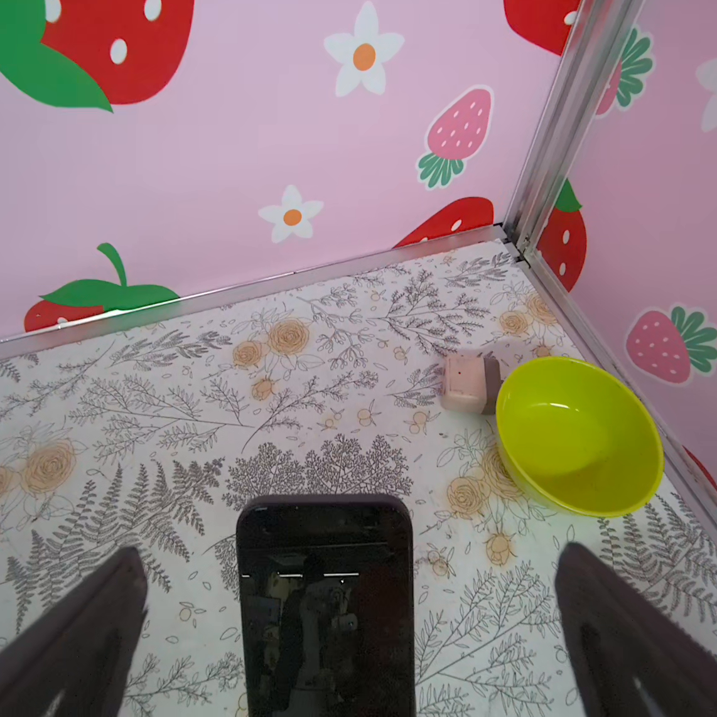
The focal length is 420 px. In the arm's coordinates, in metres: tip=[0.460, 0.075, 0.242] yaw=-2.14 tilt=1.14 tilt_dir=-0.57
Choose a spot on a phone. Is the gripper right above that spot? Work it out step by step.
Phone: at (326, 615)
Spot straight below the gripper: (349, 625)
Gap right in the picture ≈ -0.009 m
Gap up in the picture ≈ 0.004 m
Picture right, in the arm's axes = (cos(yaw), sin(yaw)) = (cos(-2.14), sin(-2.14)) = (-0.539, -0.842)
Picture up, in the arm's axes = (-sin(yaw), cos(yaw)) = (0.842, -0.539)
Move = gap right × picture right + gap up × picture up = -0.009 × (-0.539, -0.842) + 0.004 × (0.842, -0.539) = (0.008, 0.005) m
Target = tip + move = (0.460, 0.075) + (0.008, 0.005) = (0.468, 0.080) m
Length of the move = √(0.008² + 0.005²) = 0.009 m
Lined up (within 0.02 m)? 0.009 < 0.02, so yes
